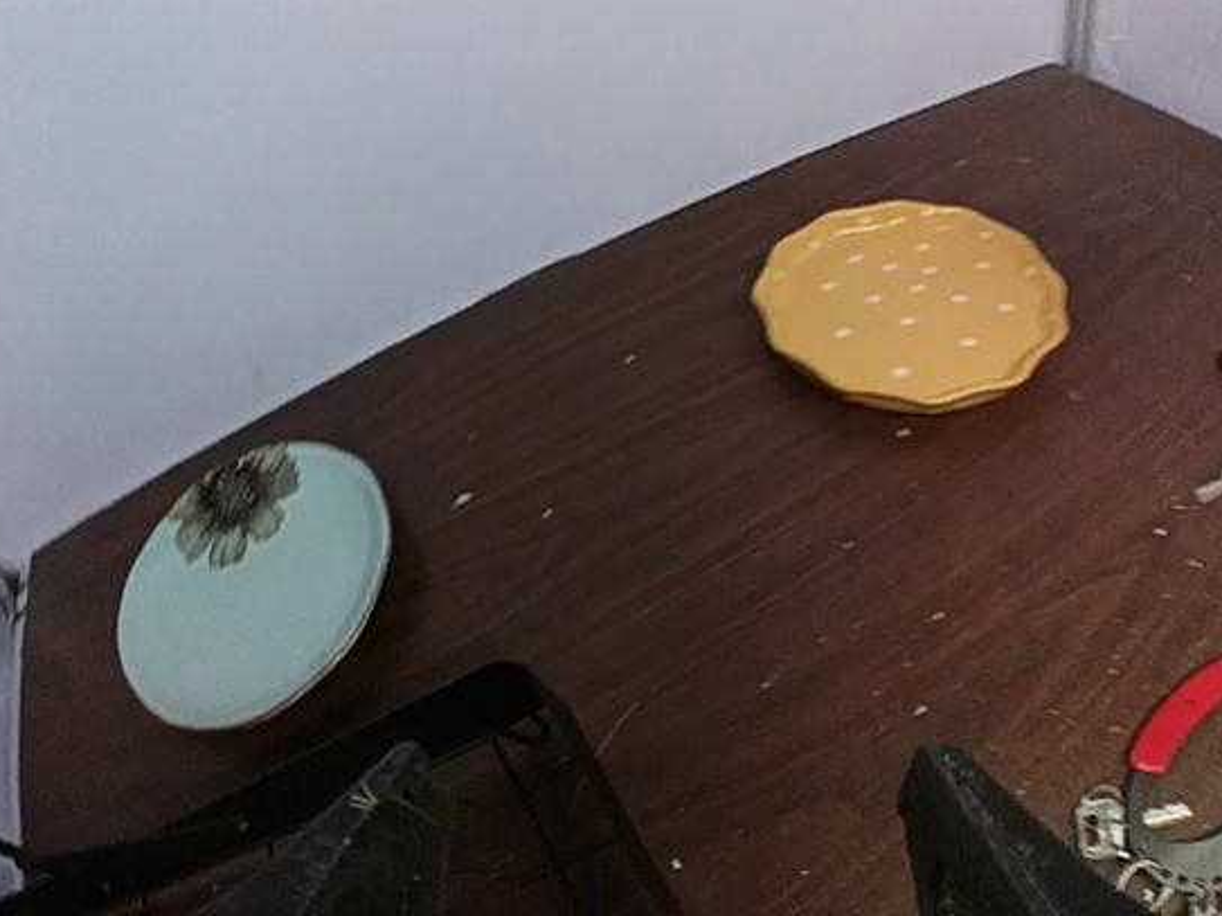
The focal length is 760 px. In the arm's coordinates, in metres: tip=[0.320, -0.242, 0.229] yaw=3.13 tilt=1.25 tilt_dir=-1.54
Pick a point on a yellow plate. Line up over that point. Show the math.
Yellow plate: at (914, 307)
Spot straight below the gripper: below the image
Gap right in the image ≈ 0.121 m
Gap up in the image ≈ 0.342 m
Image right, in the arm's axes = (cos(yaw), sin(yaw)) = (cos(3.13), sin(3.13)) = (-1.000, 0.012)
Image up, in the arm's axes = (-sin(yaw), cos(yaw)) = (-0.012, -1.000)
Move = gap right × image right + gap up × image up = 0.121 × (-1.000, 0.012) + 0.342 × (-0.012, -1.000) = (-0.125, -0.341) m
Goal = tip + move = (0.320, -0.242) + (-0.125, -0.341) = (0.195, -0.583) m
Length of the move = √((-0.125)² + (-0.341)²) = 0.363 m
Lined up before the move (within 0.02 m)? 0.363 ≥ 0.02, so no
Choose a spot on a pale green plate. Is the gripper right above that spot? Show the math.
Pale green plate: at (221, 644)
Spot straight below the gripper: below the image
Gap right in the image ≈ -0.293 m
Gap up in the image ≈ 0.134 m
Image right, in the arm's axes = (cos(yaw), sin(yaw)) = (cos(3.13), sin(3.13)) = (-1.000, 0.012)
Image up, in the arm's axes = (-sin(yaw), cos(yaw)) = (-0.012, -1.000)
Move = gap right × image right + gap up × image up = -0.293 × (-1.000, 0.012) + 0.134 × (-0.012, -1.000) = (0.291, -0.138) m
Goal = tip + move = (0.320, -0.242) + (0.291, -0.138) = (0.611, -0.380) m
Length of the move = √(0.291² + (-0.138)²) = 0.322 m
Lined up (within 0.02 m)? 0.322 ≥ 0.02, so no
